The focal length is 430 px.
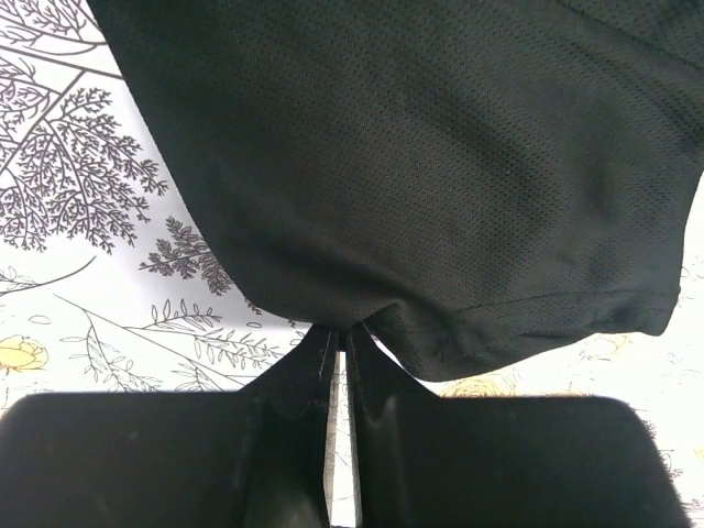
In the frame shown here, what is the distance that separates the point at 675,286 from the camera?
14.9cm

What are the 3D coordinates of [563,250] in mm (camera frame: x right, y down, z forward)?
(71, -6, 138)

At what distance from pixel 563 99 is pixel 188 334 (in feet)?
0.451

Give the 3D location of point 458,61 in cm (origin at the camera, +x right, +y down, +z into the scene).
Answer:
(2.8, -5.1, 10.5)

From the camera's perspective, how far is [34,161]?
0.114m

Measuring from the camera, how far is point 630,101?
0.375 ft

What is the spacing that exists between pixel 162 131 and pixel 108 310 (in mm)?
67

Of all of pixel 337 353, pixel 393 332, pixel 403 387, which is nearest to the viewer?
pixel 403 387

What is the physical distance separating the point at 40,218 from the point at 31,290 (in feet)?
0.094

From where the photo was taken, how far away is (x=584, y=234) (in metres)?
0.135

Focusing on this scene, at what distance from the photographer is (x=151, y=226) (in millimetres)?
127

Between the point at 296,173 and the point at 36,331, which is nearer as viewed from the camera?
the point at 296,173

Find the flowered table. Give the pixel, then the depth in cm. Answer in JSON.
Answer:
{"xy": [66, 220], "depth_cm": 12.4}

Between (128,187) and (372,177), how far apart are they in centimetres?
6.8

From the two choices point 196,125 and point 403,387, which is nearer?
point 403,387

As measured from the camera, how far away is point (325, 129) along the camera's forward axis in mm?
113

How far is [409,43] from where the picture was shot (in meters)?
0.102

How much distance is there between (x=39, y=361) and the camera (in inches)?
6.07

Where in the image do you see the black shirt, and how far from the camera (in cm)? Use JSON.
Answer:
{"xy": [440, 165], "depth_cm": 12.1}
